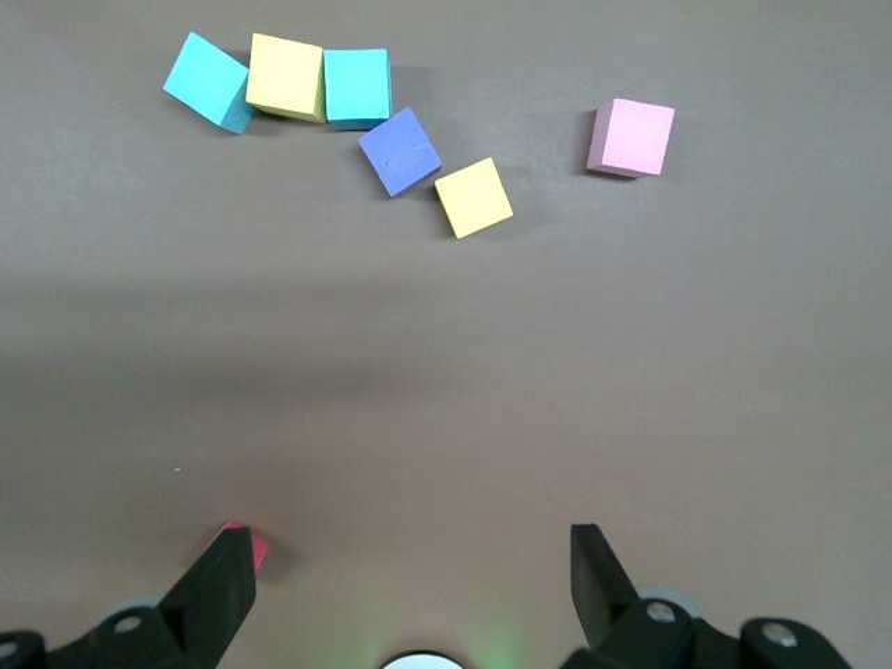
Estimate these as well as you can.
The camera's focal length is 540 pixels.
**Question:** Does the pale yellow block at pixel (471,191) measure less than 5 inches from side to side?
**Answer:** Yes.

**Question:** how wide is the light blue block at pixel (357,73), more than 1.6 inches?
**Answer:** Yes.

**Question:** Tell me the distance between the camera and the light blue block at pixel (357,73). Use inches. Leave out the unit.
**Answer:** 19.9

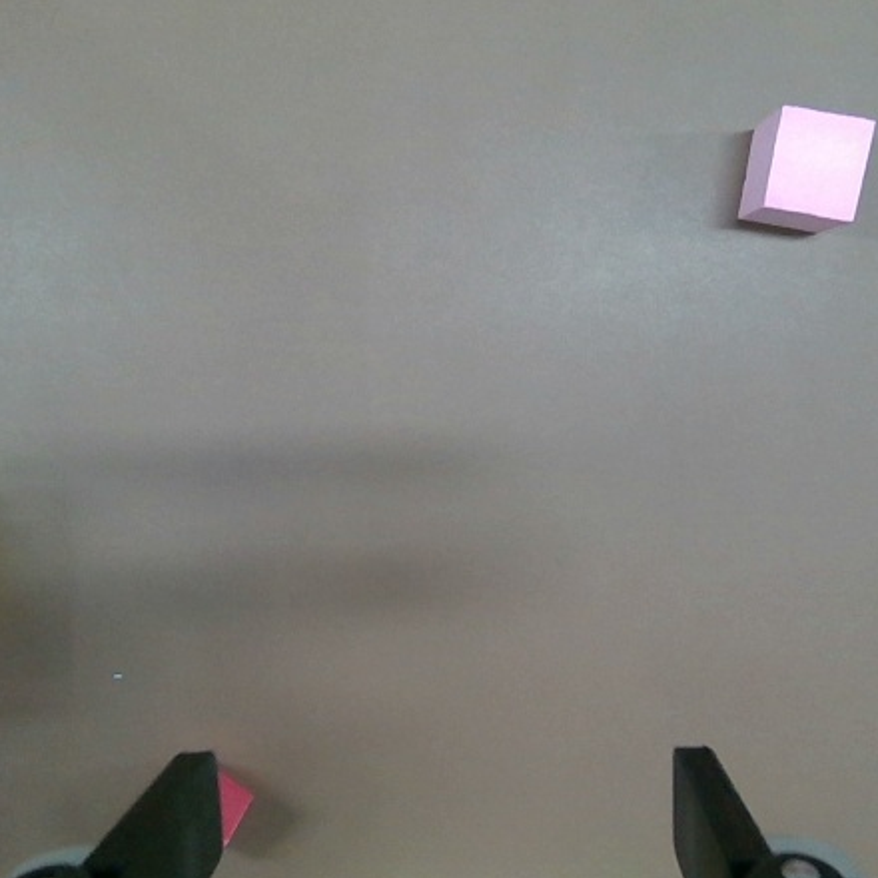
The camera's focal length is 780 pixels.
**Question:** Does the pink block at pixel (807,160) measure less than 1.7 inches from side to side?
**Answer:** No.

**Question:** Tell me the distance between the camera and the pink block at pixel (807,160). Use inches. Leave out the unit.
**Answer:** 18.9

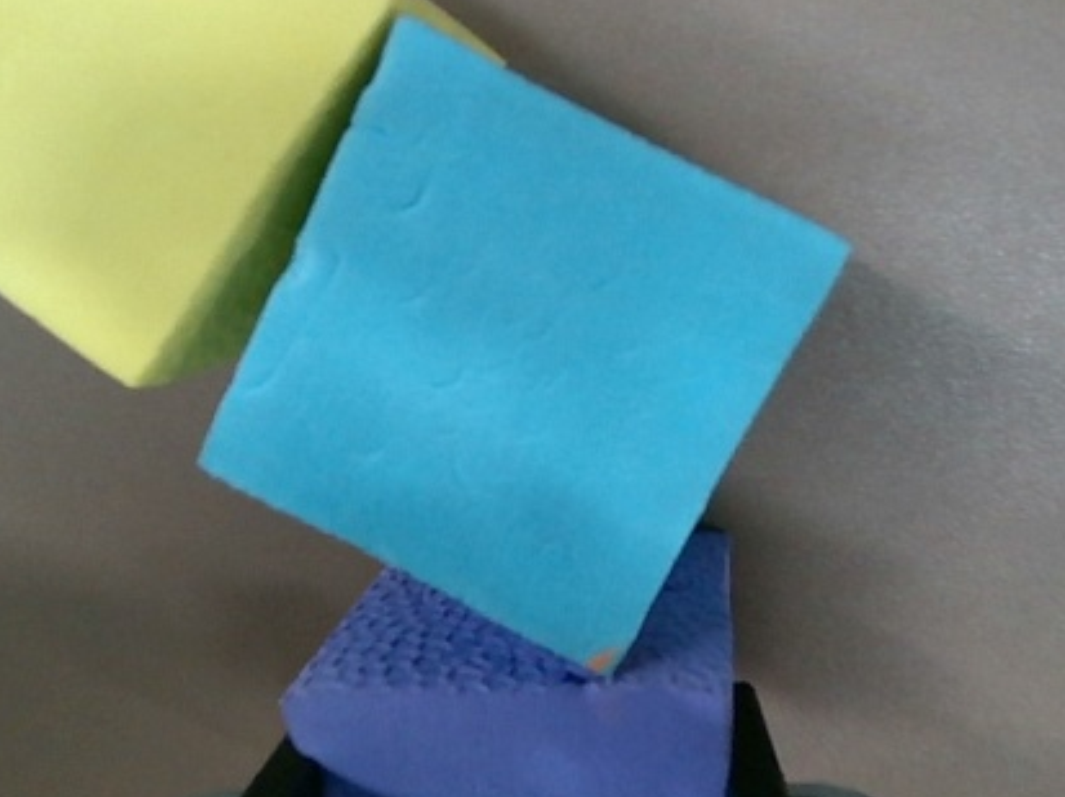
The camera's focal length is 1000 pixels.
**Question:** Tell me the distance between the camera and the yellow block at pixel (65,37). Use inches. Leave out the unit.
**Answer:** 4.6

